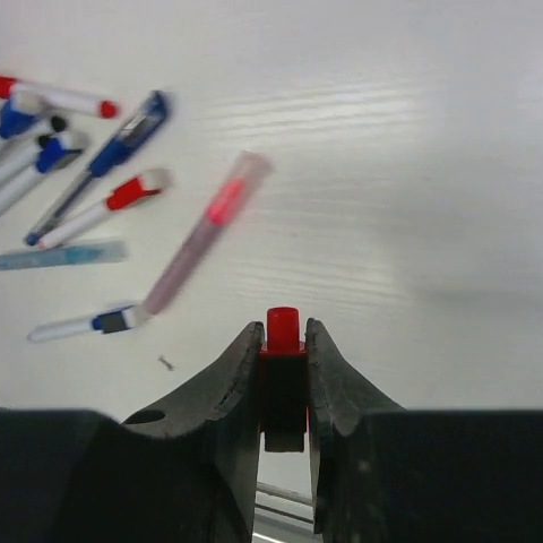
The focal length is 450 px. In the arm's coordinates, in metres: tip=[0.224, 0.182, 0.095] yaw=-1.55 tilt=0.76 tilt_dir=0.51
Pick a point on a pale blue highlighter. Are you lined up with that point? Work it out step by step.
Pale blue highlighter: at (112, 251)
Spot straight below the gripper: (355, 282)
Offset right in the image ≈ -0.150 m
Offset up in the image ≈ 0.007 m
Image right, in the arm's axes = (cos(yaw), sin(yaw)) = (cos(-1.55), sin(-1.55)) = (0.021, -1.000)
Image up, in the arm's axes = (-sin(yaw), cos(yaw)) = (1.000, 0.021)
Move = offset right × image right + offset up × image up = -0.150 × (0.021, -1.000) + 0.007 × (1.000, 0.021) = (0.004, 0.150) m
Target = tip + move = (0.224, 0.182) + (0.004, 0.150) = (0.228, 0.332) m
Length of the move = √(0.004² + 0.150²) = 0.150 m
Lined up (within 0.02 m)? 0.150 ≥ 0.02, so no
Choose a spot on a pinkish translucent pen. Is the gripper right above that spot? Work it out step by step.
Pinkish translucent pen: at (250, 169)
Spot straight below the gripper: (355, 282)
Offset right in the image ≈ -0.054 m
Offset up in the image ≈ 0.054 m
Image right, in the arm's axes = (cos(yaw), sin(yaw)) = (cos(-1.55), sin(-1.55)) = (0.021, -1.000)
Image up, in the arm's axes = (-sin(yaw), cos(yaw)) = (1.000, 0.021)
Move = offset right × image right + offset up × image up = -0.054 × (0.021, -1.000) + 0.054 × (1.000, 0.021) = (0.053, 0.055) m
Target = tip + move = (0.224, 0.182) + (0.053, 0.055) = (0.277, 0.237) m
Length of the move = √(0.053² + 0.055²) = 0.076 m
Lined up (within 0.02 m)? 0.076 ≥ 0.02, so no
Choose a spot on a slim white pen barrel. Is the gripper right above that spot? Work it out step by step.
Slim white pen barrel: at (97, 214)
Spot straight below the gripper: (355, 282)
Offset right in the image ≈ -0.153 m
Offset up in the image ≈ 0.030 m
Image right, in the arm's axes = (cos(yaw), sin(yaw)) = (cos(-1.55), sin(-1.55)) = (0.021, -1.000)
Image up, in the arm's axes = (-sin(yaw), cos(yaw)) = (1.000, 0.021)
Move = offset right × image right + offset up × image up = -0.153 × (0.021, -1.000) + 0.030 × (1.000, 0.021) = (0.027, 0.154) m
Target = tip + move = (0.224, 0.182) + (0.027, 0.154) = (0.251, 0.336) m
Length of the move = √(0.027² + 0.154²) = 0.156 m
Lined up (within 0.02 m)? 0.156 ≥ 0.02, so no
